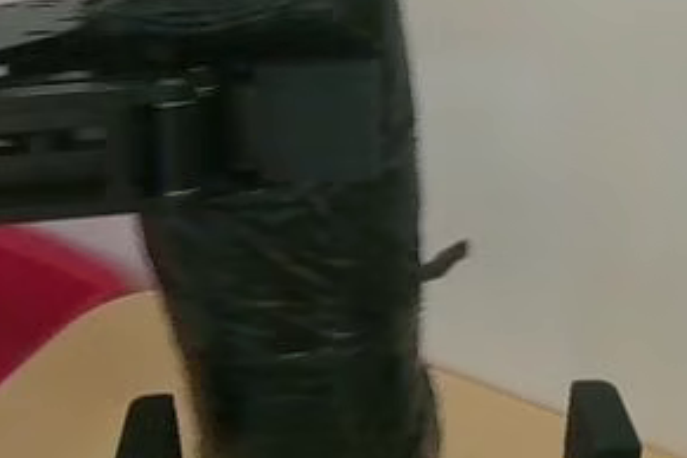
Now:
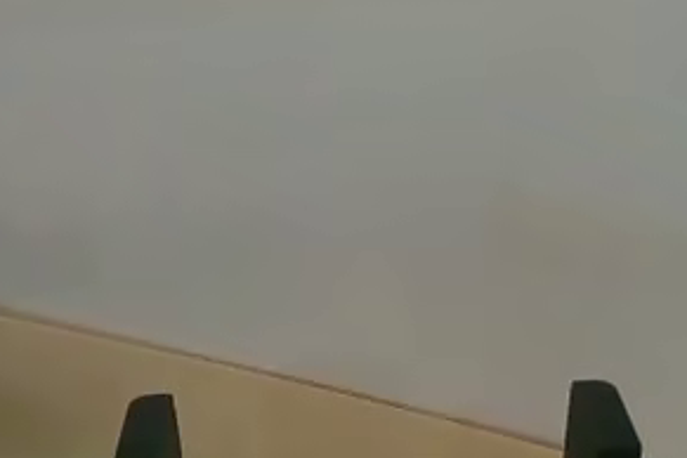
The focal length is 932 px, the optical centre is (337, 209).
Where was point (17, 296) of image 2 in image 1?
hidden
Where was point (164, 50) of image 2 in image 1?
[480, 83]
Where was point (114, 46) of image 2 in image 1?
[433, 75]
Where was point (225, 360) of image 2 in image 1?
[461, 377]
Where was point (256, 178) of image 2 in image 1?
[537, 207]
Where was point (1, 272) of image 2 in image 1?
hidden
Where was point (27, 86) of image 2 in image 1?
hidden
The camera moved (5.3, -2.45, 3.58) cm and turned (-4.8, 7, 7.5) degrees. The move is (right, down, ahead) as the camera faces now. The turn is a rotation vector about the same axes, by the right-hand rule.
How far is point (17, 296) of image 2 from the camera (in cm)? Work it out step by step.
Same point in image 1: hidden, so can't triangulate
Depth ≈ 38.6 cm
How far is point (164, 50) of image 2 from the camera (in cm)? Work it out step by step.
Same point in image 1: (480, 83)
Lens distortion: small
With the camera's turn undone = (480, 83) rotated by (4.8, -7, -7.5) degrees = (344, -6)
Shift in x = 344 − 164 = 180 px
Pixels from centre = 344 − 337 = 7 px
Depth = (focal length × move right − pixels from centre × move ahead) / shift = (932 × 5.3 − 7 × 3.58) / 180 = (4939.6 − 25.06) / 180 = 4914.54 / 180 = 27.3 cm
